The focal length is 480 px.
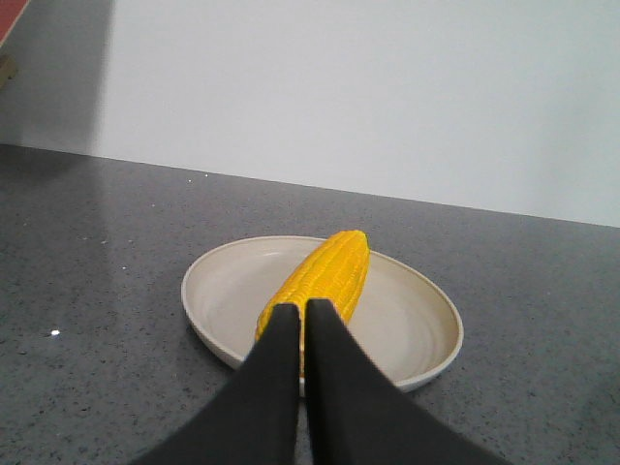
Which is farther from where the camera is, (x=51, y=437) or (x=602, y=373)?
(x=602, y=373)

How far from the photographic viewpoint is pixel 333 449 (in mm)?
62

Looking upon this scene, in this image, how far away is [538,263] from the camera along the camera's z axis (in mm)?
514

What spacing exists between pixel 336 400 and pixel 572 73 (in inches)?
27.40

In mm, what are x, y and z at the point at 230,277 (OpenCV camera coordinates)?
(-53, 50, 374)

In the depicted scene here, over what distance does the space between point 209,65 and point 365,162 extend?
0.828ft

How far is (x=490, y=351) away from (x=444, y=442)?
0.311m

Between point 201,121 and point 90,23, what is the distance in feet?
0.619

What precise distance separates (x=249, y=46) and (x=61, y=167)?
0.285 metres

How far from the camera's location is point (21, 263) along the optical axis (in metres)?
0.370

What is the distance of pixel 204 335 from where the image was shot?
0.277 meters

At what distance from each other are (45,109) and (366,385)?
726mm

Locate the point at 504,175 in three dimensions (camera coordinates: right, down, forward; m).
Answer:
(0.288, -0.054, 0.674)

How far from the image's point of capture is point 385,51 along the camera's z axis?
63.5cm

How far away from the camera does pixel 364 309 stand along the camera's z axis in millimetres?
365

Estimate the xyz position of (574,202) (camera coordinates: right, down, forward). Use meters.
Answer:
(0.392, -0.016, 0.683)

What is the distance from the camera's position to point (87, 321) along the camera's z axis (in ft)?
1.024

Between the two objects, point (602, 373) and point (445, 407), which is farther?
point (602, 373)

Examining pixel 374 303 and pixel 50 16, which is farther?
pixel 50 16

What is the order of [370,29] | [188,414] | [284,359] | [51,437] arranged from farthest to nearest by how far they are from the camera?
[370,29], [188,414], [51,437], [284,359]

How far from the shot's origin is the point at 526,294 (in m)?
0.438

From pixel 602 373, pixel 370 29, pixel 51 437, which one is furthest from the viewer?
pixel 370 29

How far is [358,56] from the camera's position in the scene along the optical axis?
0.638 m
